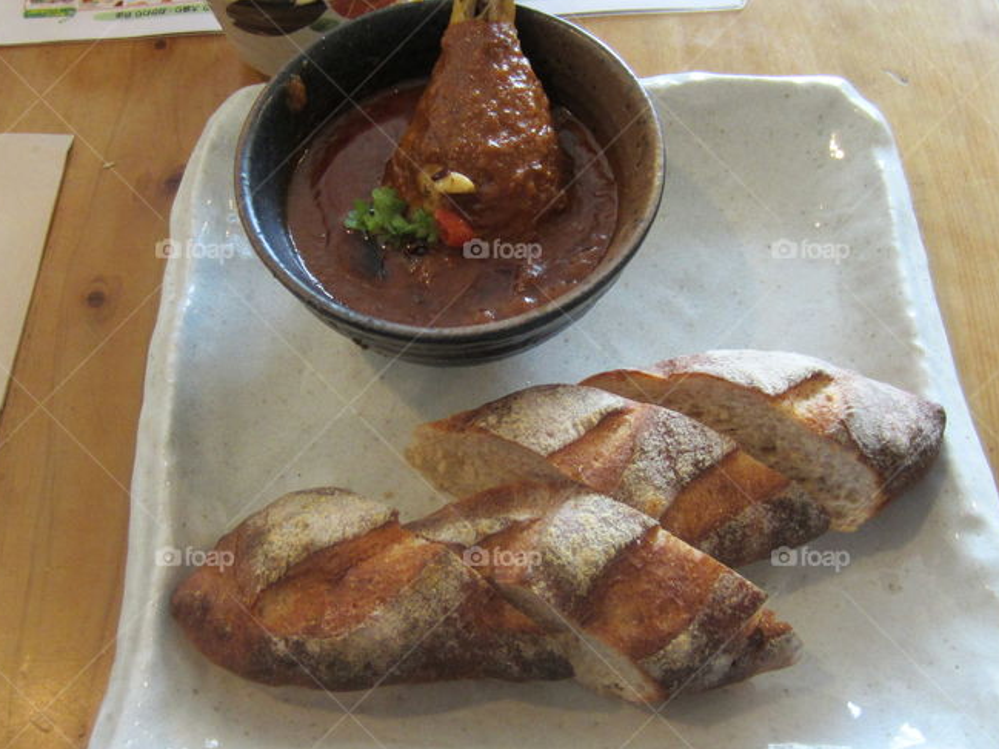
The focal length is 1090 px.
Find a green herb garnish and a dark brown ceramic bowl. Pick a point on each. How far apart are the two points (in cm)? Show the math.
Green herb garnish: at (391, 219), depth ≈ 31.1 cm
Dark brown ceramic bowl: at (408, 60), depth ≈ 33.8 cm
Difference across the image ≈ 5.3 cm
Depth difference = 33.8 − 31.1 = 2.7 cm
Distance = √(difference across the image² + depth difference²) = √(5.3² + 2.7²) = 5.9 cm
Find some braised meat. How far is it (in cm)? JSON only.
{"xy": [484, 91], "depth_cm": 30.8}
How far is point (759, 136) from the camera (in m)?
0.371
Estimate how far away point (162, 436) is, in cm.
31.2
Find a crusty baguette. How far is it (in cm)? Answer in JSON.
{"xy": [622, 465], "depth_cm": 28.5}
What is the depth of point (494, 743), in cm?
27.9
